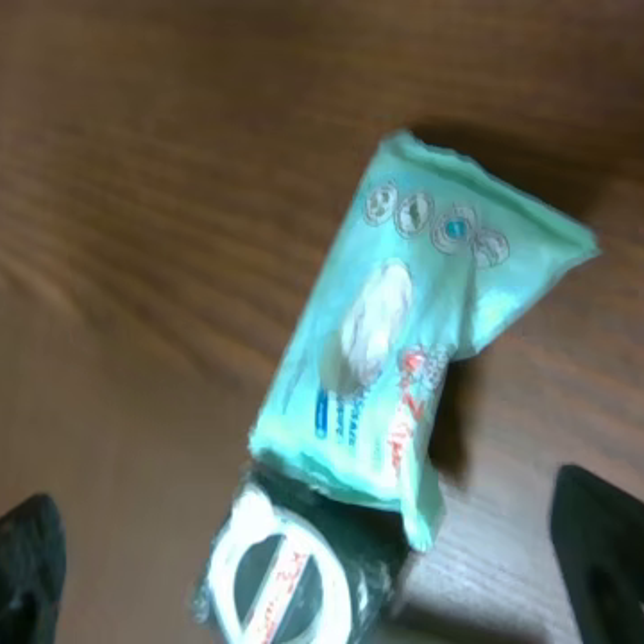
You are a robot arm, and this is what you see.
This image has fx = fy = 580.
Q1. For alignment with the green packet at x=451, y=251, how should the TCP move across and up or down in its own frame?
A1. Move 4 cm right and 2 cm up.

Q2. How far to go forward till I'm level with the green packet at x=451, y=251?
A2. That'd be 8 cm.

